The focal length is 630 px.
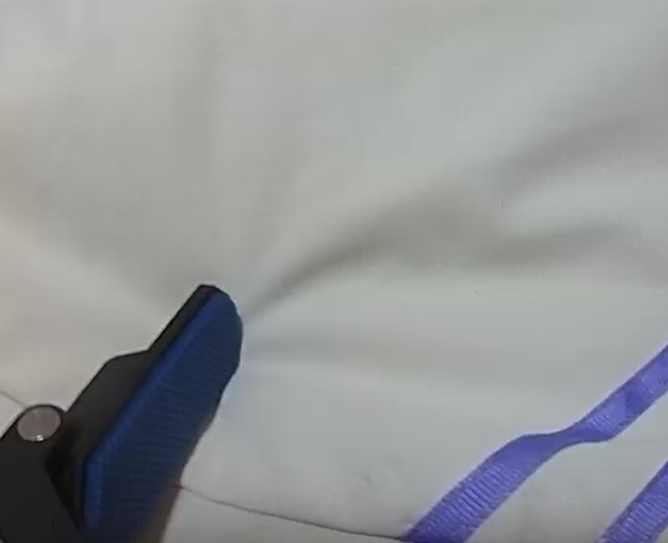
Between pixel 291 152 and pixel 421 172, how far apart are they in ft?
0.09

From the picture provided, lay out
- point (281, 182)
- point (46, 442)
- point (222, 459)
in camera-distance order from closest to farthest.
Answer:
point (46, 442), point (222, 459), point (281, 182)

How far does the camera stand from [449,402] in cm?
11.1

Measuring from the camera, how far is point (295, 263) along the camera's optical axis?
123 millimetres

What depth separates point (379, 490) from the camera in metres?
0.10

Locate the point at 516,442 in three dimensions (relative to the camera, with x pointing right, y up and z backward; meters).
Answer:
(0.030, -0.031, -0.104)

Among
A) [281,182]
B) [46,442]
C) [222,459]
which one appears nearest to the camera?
[46,442]

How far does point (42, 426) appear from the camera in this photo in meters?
0.08

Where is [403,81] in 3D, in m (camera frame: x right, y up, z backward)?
(0.015, 0.041, -0.133)

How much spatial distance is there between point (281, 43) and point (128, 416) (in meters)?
0.09

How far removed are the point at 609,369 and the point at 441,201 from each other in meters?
0.05

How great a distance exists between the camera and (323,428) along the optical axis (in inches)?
4.33

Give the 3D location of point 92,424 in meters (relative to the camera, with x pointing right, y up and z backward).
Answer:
(-0.035, -0.023, -0.084)

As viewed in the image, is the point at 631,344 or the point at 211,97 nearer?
the point at 631,344

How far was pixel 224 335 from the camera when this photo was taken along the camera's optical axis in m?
0.11

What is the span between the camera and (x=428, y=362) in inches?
4.52

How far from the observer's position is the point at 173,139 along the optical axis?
13.3 cm

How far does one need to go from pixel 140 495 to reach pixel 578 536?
0.07 metres

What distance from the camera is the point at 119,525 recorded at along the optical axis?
8.0cm

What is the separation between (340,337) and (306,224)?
23 millimetres

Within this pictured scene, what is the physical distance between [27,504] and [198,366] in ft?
0.14

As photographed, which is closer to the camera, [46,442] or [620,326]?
[46,442]

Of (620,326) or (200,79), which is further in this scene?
(200,79)
